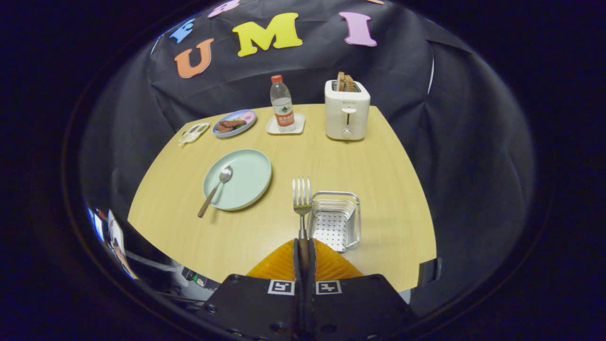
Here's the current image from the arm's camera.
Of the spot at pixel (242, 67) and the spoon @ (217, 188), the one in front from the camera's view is the spoon @ (217, 188).
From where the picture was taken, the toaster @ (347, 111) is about 13.7 inches away.
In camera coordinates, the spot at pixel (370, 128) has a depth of 19.7 inches.
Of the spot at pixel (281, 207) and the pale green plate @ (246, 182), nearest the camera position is the spot at pixel (281, 207).
